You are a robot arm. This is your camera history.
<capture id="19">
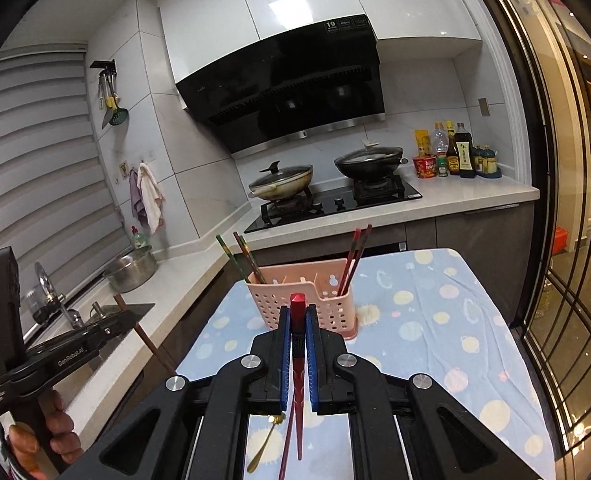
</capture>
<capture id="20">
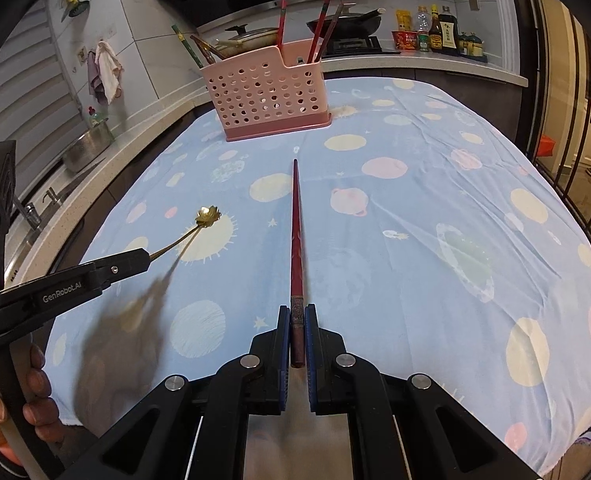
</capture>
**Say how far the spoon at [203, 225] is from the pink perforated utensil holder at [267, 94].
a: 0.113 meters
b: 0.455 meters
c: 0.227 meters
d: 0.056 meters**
c: 0.227 meters

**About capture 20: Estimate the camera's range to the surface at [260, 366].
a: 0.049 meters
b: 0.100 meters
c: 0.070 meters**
c: 0.070 meters

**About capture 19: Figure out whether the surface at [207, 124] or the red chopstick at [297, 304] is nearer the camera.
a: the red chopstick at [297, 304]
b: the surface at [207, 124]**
a: the red chopstick at [297, 304]

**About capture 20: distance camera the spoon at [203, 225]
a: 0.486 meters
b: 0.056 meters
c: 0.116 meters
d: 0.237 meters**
d: 0.237 meters

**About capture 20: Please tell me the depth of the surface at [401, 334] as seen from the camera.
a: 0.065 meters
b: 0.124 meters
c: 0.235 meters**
b: 0.124 meters

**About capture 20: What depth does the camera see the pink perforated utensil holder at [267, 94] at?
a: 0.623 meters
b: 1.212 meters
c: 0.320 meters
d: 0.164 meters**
c: 0.320 meters

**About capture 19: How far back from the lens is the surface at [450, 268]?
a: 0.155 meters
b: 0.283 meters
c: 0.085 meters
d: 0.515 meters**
d: 0.515 meters

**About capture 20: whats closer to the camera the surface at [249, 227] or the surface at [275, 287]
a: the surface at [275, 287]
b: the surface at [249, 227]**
a: the surface at [275, 287]

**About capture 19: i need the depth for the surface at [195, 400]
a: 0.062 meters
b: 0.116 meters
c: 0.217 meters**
a: 0.062 meters

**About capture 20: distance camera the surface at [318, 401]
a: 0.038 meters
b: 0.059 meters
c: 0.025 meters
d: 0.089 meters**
b: 0.059 meters

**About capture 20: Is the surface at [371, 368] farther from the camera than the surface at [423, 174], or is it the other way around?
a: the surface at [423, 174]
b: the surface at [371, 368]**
a: the surface at [423, 174]

